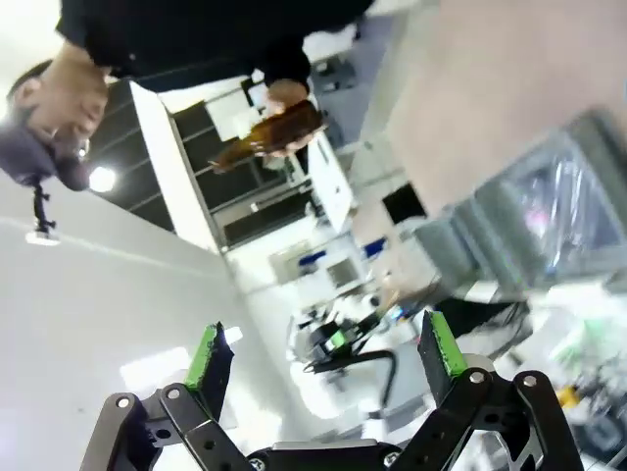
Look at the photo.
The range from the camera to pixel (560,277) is 0.516 meters.
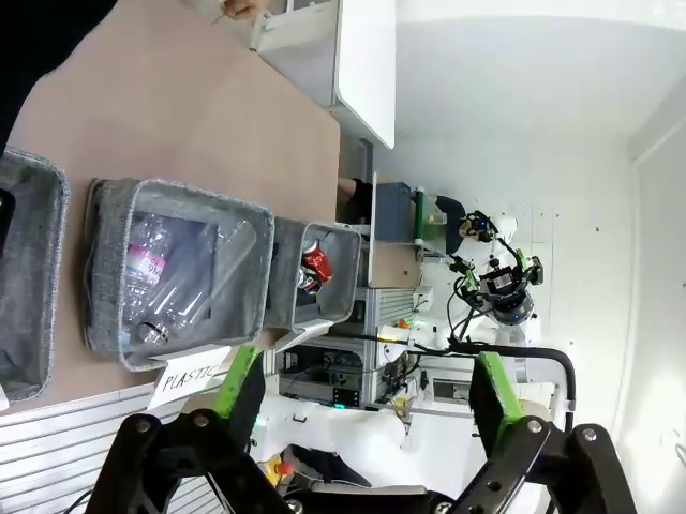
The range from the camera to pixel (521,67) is 2.063 meters.
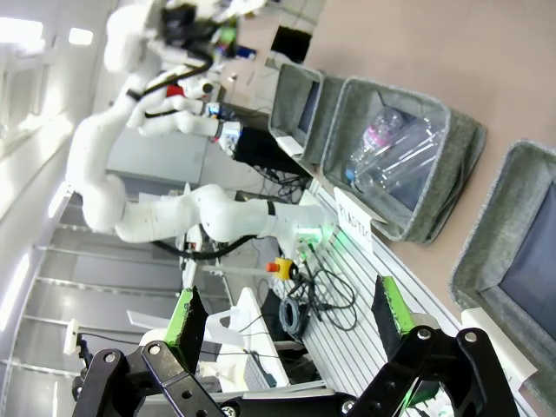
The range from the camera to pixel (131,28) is 0.572 meters.
